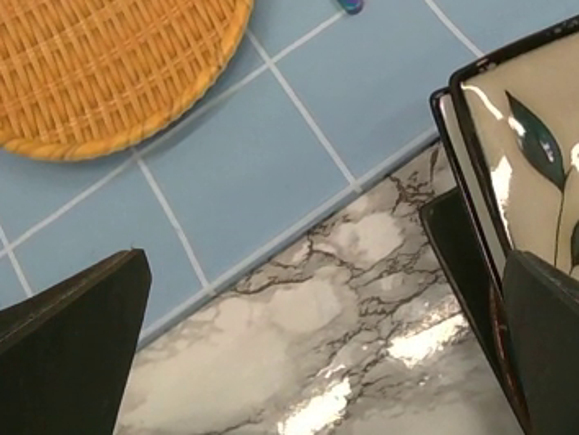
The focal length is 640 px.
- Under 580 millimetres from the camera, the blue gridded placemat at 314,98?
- yep
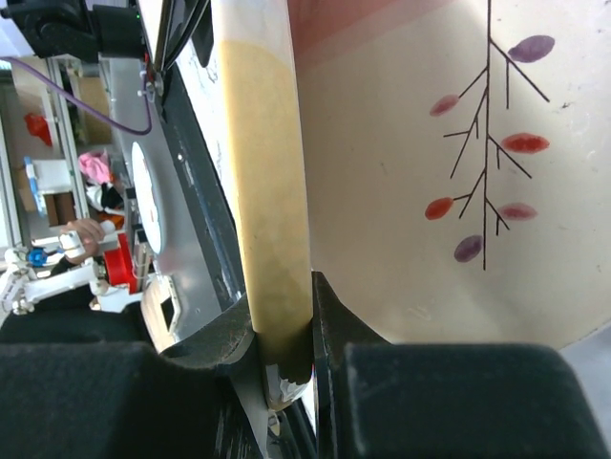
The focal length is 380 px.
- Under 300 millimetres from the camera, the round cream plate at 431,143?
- yep
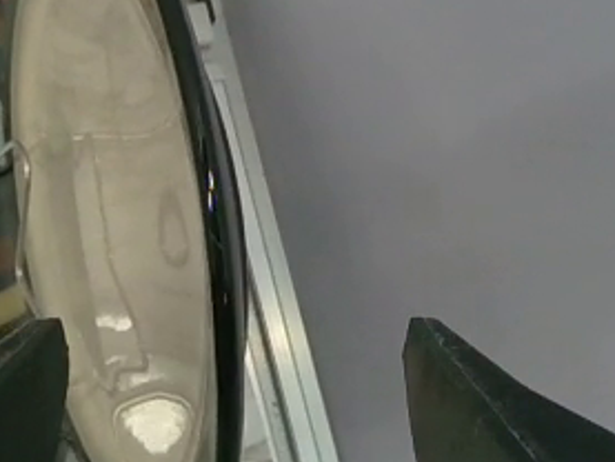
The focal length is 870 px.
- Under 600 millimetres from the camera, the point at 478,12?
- yep
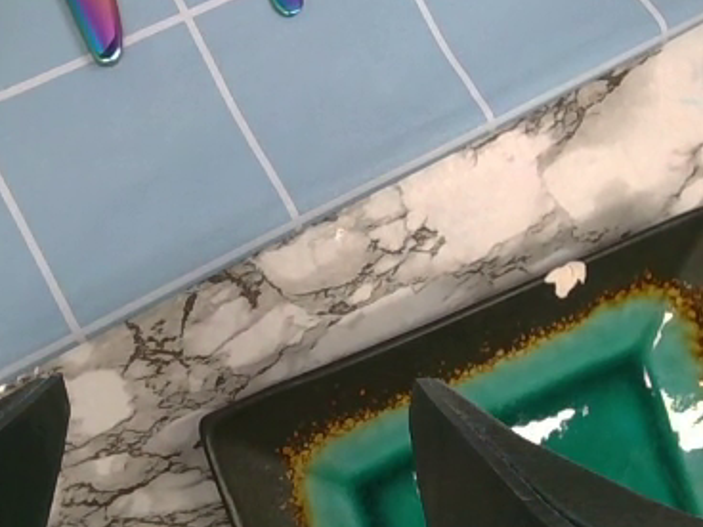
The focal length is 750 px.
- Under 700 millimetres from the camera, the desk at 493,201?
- yep
